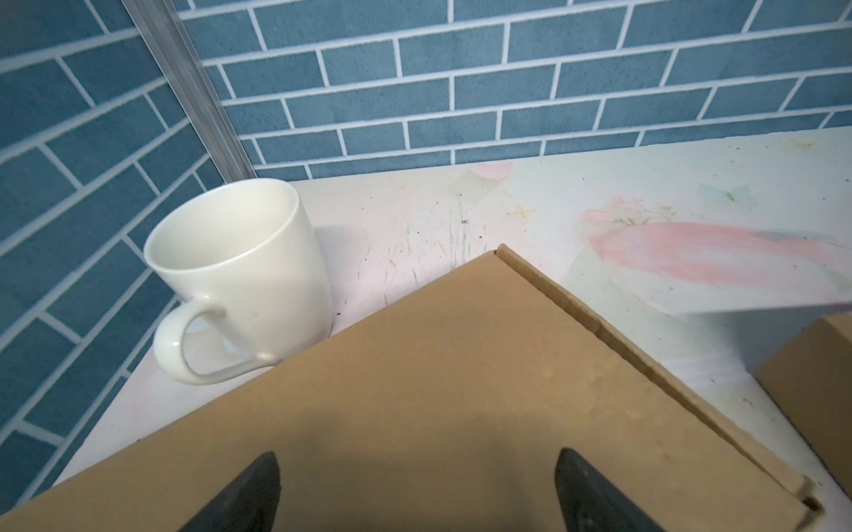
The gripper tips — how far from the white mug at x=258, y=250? 4.4 inches
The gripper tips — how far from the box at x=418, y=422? 1.4 inches
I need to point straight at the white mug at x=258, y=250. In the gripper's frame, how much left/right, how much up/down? 2.9 inches left, then 1.6 inches up
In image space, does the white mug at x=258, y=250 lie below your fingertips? no
